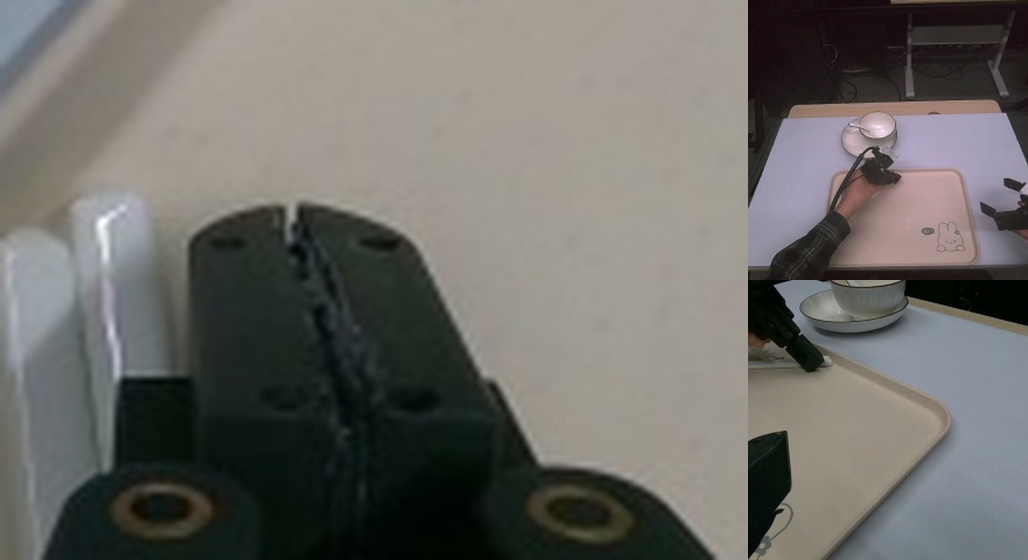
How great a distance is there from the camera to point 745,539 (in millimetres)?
123

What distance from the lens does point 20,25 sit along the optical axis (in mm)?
123

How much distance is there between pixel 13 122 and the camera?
109mm

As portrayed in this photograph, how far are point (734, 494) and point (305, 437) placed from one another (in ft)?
0.207

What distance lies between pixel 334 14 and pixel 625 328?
43mm

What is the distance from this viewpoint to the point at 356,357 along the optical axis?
82mm

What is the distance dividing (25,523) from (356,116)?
0.052m

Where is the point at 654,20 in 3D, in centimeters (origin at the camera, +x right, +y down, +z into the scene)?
(3.0, -2.8, 14.0)

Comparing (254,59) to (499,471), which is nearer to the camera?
(499,471)

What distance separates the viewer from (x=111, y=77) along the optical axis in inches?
4.58

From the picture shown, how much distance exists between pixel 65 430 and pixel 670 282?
0.204ft

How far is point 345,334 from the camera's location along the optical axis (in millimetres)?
84

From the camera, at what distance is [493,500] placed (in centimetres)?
7.4

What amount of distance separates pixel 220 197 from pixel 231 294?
34 millimetres

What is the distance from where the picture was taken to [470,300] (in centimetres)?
12.4

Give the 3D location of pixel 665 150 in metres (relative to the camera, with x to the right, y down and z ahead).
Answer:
(0.030, -0.014, 0.135)

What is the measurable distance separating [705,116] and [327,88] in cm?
4.1

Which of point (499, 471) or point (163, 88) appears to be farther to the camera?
point (163, 88)

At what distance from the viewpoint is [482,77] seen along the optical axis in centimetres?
13.2

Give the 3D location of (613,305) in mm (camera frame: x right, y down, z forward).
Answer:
(23, 2, 128)
